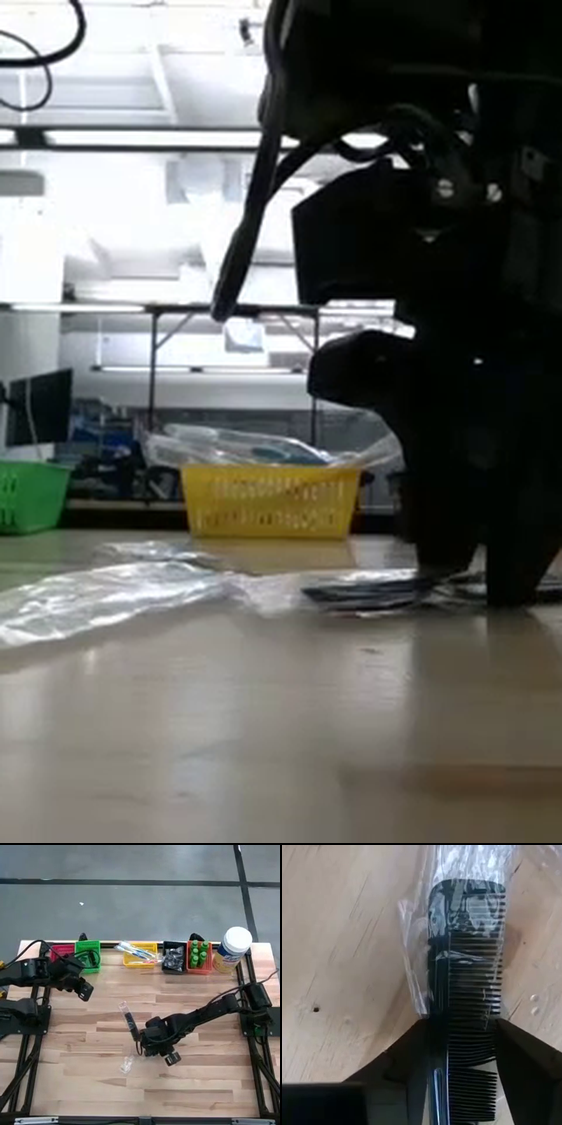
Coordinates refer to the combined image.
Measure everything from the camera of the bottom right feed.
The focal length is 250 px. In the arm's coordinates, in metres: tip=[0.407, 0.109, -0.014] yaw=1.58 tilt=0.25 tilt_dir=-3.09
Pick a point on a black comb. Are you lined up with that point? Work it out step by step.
Black comb: at (465, 1000)
Spot straight below the gripper: (464, 1027)
Gap right in the image: about -0.001 m
Gap up in the image: about 0.014 m
Image right, in the arm's axes = (cos(yaw), sin(yaw)) = (cos(1.58), sin(1.58)) = (-0.009, 1.000)
Image up, in the arm's axes = (-sin(yaw), cos(yaw)) = (-1.000, -0.009)
Move = gap right * image right + gap up * image up = -0.001 * (-0.009, 1.000) + 0.014 * (-1.000, -0.009) = (-0.014, -0.001) m
Goal = tip + move = (0.407, 0.109) + (-0.014, -0.001) = (0.393, 0.108) m
Distance to move = sqrt((-0.014)^2 + (-0.001)^2) = 0.014 m
Lined up (within 0.02 m)? 0.014 < 0.02, so yes
